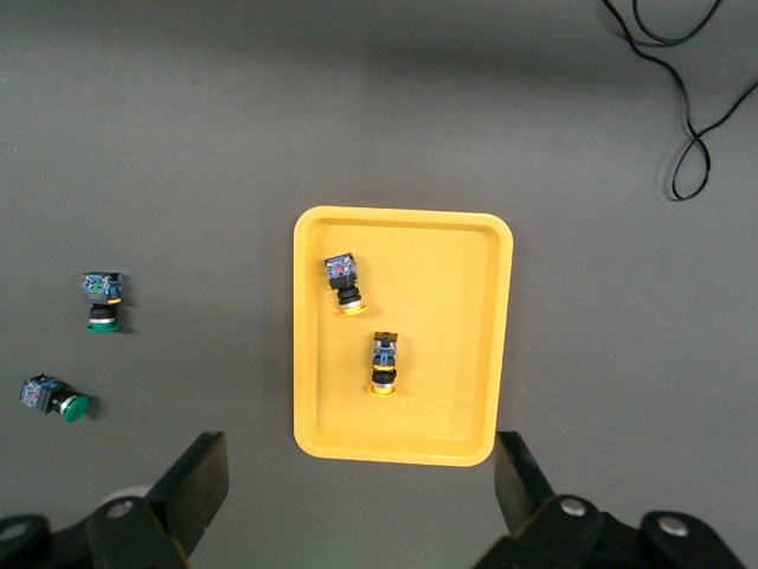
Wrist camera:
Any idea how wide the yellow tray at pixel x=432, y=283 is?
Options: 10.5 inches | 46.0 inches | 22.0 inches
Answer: 10.5 inches
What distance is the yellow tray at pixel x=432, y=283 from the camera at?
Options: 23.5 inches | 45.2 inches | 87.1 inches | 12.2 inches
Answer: 23.5 inches
